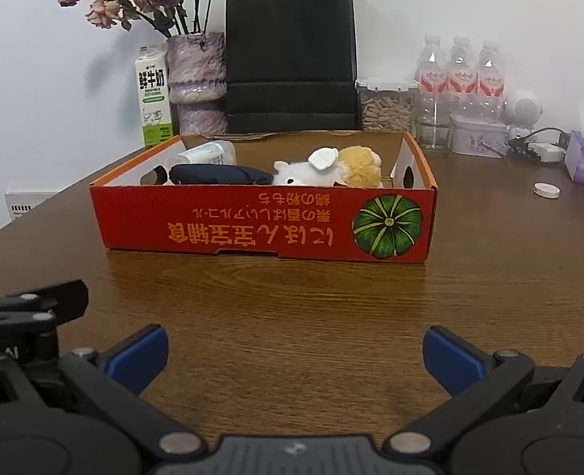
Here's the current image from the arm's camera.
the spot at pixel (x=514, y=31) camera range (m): 0.65
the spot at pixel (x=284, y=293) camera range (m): 0.31
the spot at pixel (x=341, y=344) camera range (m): 0.25
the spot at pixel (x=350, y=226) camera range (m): 0.33
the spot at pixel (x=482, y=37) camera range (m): 0.68
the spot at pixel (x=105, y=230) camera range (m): 0.38
